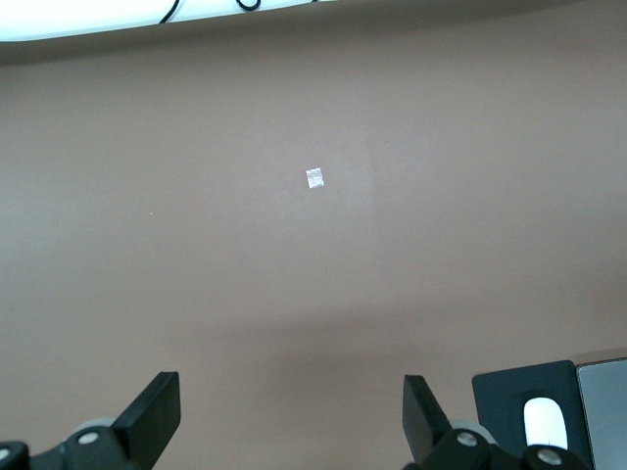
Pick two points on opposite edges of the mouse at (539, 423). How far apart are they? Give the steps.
Physical size ≈ 6.0 cm
Endpoints: (524, 425), (564, 422)
Apparent size = √((564 − 524)² + (425 − 422)²) = 40 px
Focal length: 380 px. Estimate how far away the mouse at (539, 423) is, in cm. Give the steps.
Depth = focal length × physical size ÷ apparent size = 380 × 6.0 ÷ 40 = 57.0 cm
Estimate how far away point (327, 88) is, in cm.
61.0
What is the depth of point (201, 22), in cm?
61.9
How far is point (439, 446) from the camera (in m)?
0.102
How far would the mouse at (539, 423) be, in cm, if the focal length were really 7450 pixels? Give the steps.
Depth = focal length × physical size ÷ apparent size = 7450 × 6.0 ÷ 40 = 1117.5 cm
